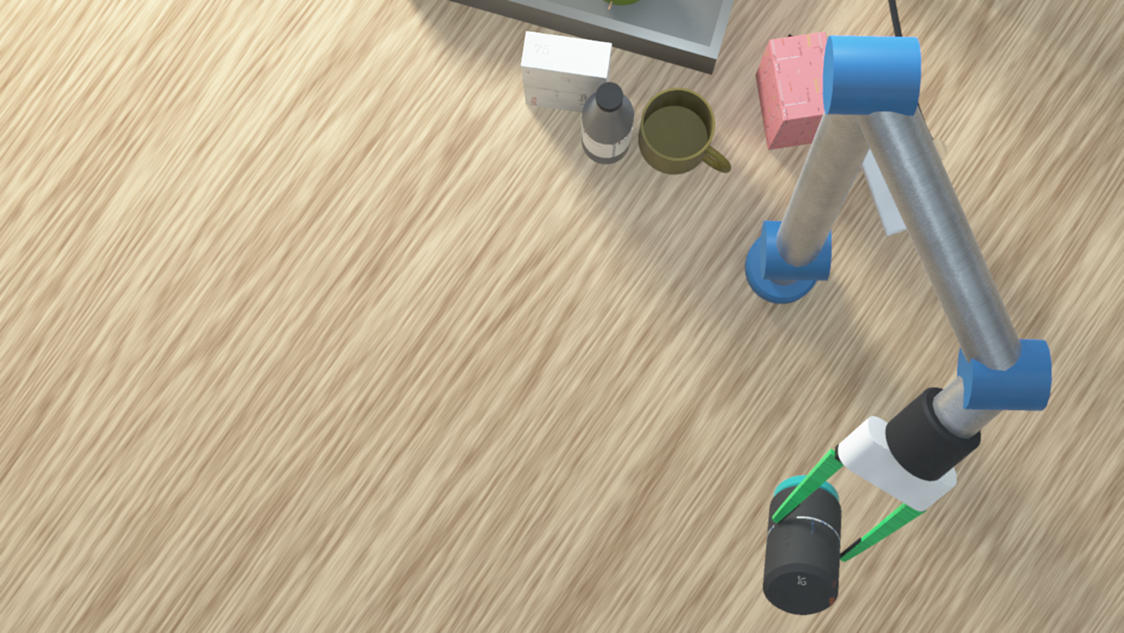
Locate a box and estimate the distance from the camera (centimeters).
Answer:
(792,89), 197.9 centimeters

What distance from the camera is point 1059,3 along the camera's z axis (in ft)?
7.063

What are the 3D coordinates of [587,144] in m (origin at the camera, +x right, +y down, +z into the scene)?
(0.030, -0.204, 2.074)

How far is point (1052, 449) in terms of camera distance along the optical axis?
2091mm

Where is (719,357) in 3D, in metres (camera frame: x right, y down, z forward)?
(0.190, 0.050, 2.107)

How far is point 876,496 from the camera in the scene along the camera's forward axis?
208.7cm

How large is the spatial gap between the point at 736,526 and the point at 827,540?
1.017 ft

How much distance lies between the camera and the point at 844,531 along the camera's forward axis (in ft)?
6.832

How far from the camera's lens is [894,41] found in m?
1.461

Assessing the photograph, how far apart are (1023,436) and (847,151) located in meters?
0.656

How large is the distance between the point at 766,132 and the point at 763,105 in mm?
34

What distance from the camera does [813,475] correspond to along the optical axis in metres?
1.750

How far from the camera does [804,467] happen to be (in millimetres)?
2091

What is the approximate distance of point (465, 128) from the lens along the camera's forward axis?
2.141 metres

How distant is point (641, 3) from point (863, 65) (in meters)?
0.743
